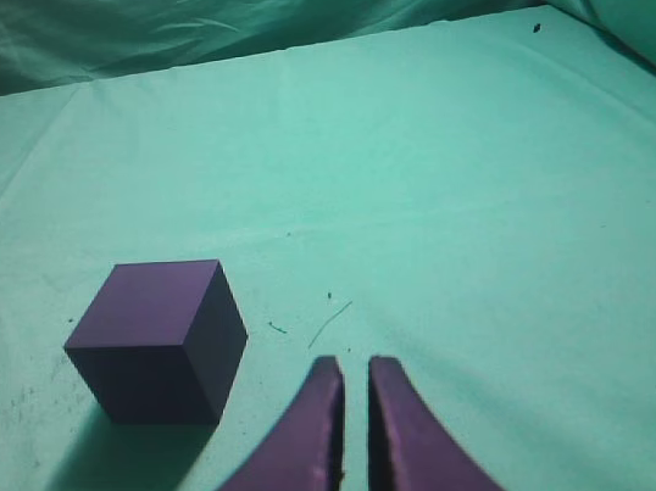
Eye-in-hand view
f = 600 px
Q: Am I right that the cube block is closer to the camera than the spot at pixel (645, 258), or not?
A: Yes.
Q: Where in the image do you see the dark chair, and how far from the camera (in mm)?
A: No dark chair in view.
